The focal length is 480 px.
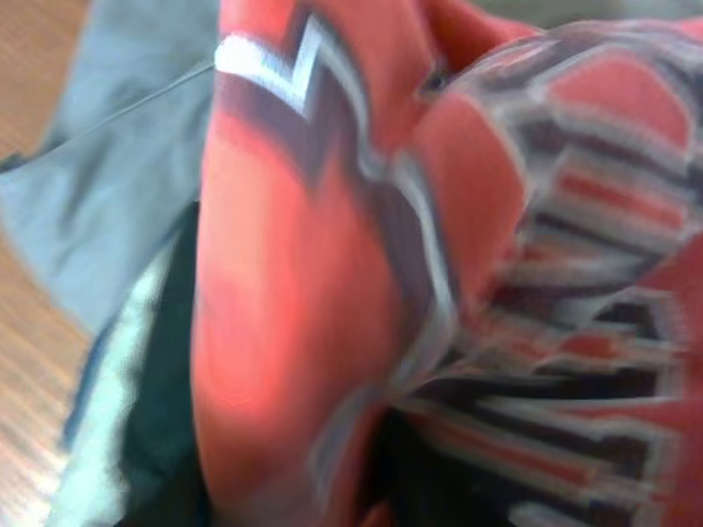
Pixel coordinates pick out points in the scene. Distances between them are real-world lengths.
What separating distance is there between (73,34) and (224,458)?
0.806ft

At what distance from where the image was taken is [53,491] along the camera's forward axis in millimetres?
199

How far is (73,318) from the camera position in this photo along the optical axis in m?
0.208

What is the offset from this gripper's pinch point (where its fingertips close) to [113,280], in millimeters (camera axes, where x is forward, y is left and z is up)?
(91, 88, 27)

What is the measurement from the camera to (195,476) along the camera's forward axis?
0.067 metres

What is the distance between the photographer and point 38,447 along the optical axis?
0.201 meters

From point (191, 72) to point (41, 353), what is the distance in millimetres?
143

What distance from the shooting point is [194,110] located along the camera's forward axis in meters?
0.185

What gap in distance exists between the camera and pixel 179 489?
0.061 m

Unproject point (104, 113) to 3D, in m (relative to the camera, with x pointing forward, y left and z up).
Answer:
(0.193, 0.105, 0.064)

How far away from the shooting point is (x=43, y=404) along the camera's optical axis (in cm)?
20.3

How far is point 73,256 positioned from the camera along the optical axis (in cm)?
19.2

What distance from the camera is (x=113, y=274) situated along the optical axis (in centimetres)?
18.6

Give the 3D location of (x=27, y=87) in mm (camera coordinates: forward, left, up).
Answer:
(221, 160, 87)

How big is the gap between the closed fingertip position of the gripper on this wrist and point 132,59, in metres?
0.178

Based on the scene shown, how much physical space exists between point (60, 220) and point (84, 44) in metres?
0.084

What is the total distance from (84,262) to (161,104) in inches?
2.89

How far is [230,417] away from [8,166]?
0.218m

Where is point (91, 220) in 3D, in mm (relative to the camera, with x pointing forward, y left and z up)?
(190, 109, 18)
